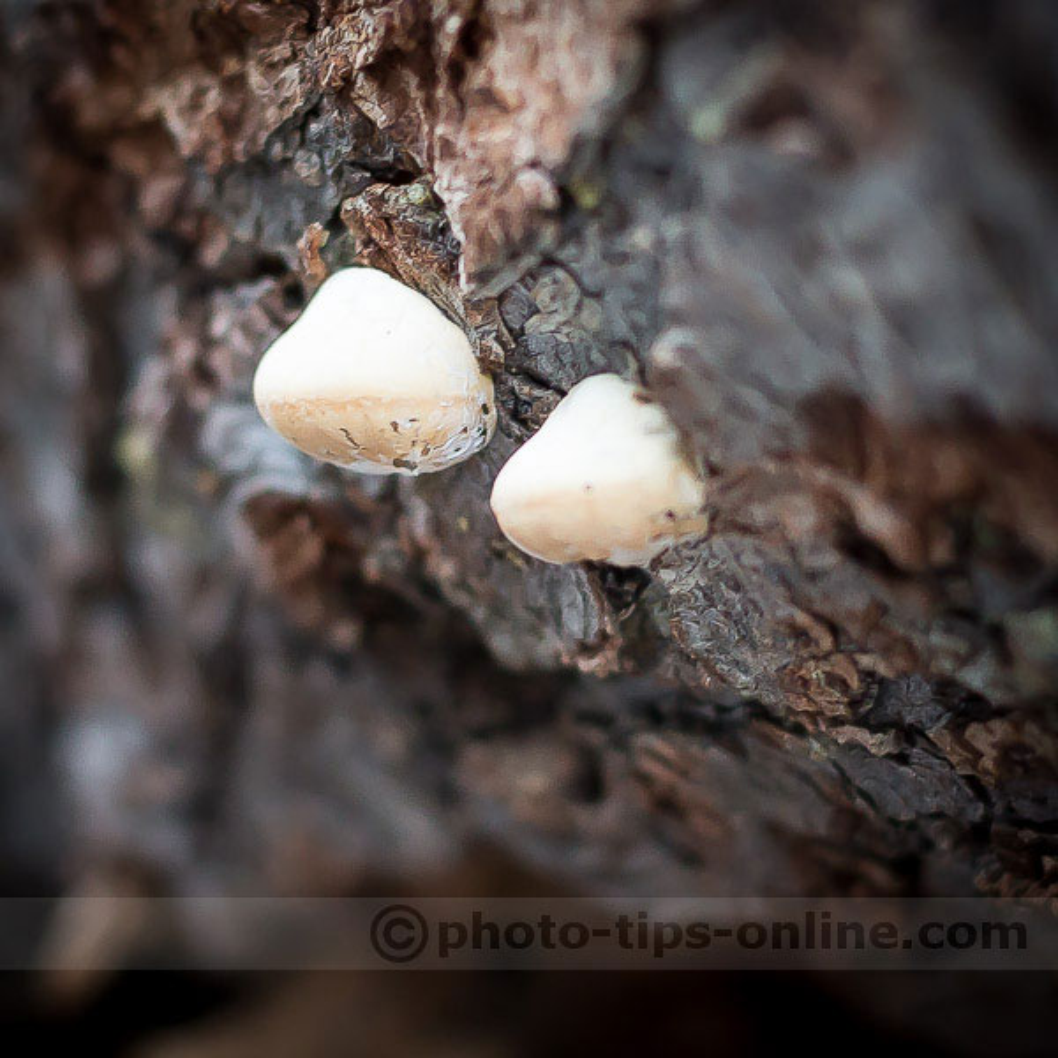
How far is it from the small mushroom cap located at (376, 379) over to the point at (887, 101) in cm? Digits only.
5.8
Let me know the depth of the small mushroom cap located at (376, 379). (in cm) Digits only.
14.6
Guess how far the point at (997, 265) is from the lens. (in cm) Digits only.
11.8
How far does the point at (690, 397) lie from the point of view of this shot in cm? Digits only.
14.0
